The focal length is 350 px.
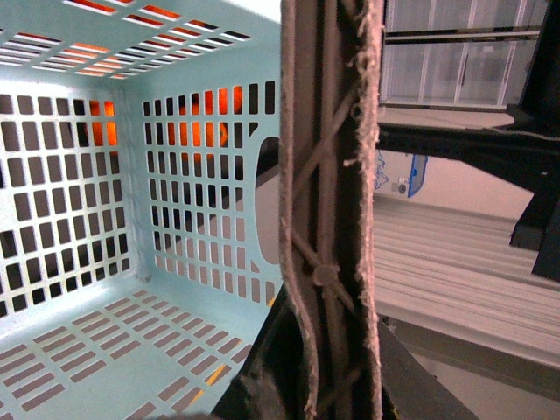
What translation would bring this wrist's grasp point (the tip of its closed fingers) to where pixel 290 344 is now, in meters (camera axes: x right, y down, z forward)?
(-0.008, 0.010, -0.025)

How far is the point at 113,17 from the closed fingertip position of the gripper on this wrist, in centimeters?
16.5

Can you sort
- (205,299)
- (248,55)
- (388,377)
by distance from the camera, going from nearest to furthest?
(388,377), (248,55), (205,299)

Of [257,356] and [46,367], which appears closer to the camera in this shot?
[257,356]

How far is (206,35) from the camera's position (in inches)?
8.09

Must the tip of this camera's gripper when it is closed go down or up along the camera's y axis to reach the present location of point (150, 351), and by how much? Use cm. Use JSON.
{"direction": "down", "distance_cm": 9.5}

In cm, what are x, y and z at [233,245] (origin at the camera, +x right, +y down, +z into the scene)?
(-4.2, 2.8, 31.9)

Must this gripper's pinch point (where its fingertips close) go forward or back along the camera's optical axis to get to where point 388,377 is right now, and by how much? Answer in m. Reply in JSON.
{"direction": "back", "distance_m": 0.033}

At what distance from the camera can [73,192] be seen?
310mm

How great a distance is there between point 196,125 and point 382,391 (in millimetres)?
285

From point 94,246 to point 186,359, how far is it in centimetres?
14.5

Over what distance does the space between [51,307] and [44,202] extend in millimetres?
95

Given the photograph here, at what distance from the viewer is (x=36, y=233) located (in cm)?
29.0

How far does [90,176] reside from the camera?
31.9 cm

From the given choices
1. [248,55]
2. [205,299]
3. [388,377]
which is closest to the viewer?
[388,377]

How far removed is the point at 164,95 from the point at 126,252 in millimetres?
165

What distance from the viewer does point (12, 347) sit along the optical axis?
0.278 metres

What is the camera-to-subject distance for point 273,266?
11.75 inches

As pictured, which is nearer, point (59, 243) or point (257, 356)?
point (257, 356)

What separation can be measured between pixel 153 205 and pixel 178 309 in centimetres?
10.8

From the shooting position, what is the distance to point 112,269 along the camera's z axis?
353 mm

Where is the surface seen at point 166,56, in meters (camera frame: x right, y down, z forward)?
(-0.080, -0.113, 0.247)

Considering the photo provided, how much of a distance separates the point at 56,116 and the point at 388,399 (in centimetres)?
32.3

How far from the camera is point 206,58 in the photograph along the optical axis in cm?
26.2

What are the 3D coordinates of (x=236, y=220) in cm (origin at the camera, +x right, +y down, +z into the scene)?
(-3.9, 0.5, 31.6)

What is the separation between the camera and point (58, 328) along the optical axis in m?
0.302

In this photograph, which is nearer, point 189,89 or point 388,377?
point 388,377
